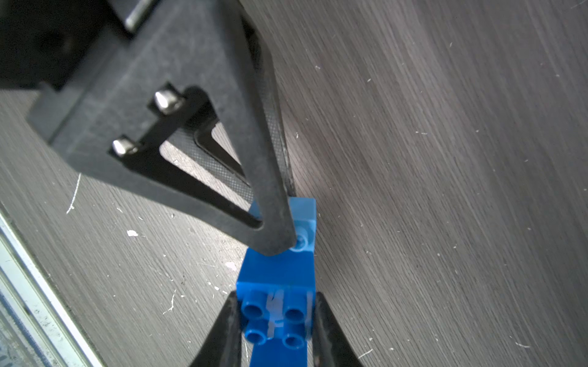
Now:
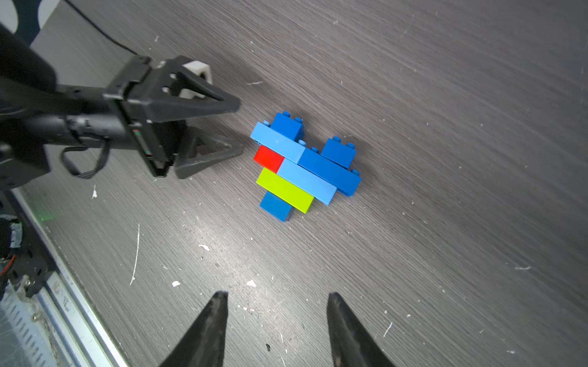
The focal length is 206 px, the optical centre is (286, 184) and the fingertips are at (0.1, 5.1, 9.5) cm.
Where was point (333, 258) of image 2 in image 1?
[338, 272]
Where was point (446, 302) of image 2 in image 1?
[433, 349]
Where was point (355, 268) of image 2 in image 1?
[358, 290]
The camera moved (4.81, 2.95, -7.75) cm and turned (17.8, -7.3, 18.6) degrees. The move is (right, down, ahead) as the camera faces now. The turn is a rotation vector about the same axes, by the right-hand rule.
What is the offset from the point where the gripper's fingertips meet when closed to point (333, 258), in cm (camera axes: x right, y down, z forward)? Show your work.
Match in image 1: (338, 272)
Lens distortion: small
With the camera's turn undone = (338, 272) rotated by (-17.8, 7.3, -18.6) degrees = (426, 335)
Parallax in x = 426 - 333 = 93 px
Pixels from centre = 426 - 286 = 140 px
Depth = (focal length * move right - pixels from centre * move ahead) / parallax = (206 * 4.81 - 140 * (-7.75)) / 93 = (990.86 - (-1085)) / 93 = 2075.86 / 93 = 22.3 cm
Right of the camera ~ 5.1 cm
Down from the camera ~ 7.5 cm
From the fingertips = (right, down, depth) - fingertips = (5.1, 7.5, 22.3) - (0.1, 5.1, 9.5) = (5.0, 2.4, 12.8) cm
Is that point where the fingertips would close? no
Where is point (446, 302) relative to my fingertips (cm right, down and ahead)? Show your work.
Match in image 1: (433, 349)
Lens distortion: small
With the camera's turn undone = (433, 349) rotated by (-17.8, 7.3, -18.6) degrees = (635, 431)
Parallax in x = 635 - 446 = 189 px
Pixels from centre = 635 - 286 = 349 px
Depth = (focal length * move right - pixels from centre * move ahead) / parallax = (206 * 4.81 - 349 * (-7.75)) / 189 = (990.86 - (-2704.75)) / 189 = 3695.61 / 189 = 19.6 cm
Right of the camera ~ 15.3 cm
Down from the camera ~ 10.6 cm
From the fingertips = (right, down, depth) - fingertips = (15.3, 10.6, 19.6) - (0.1, 5.1, 9.5) = (15.2, 5.5, 10.1) cm
Is that point where the fingertips would close? no
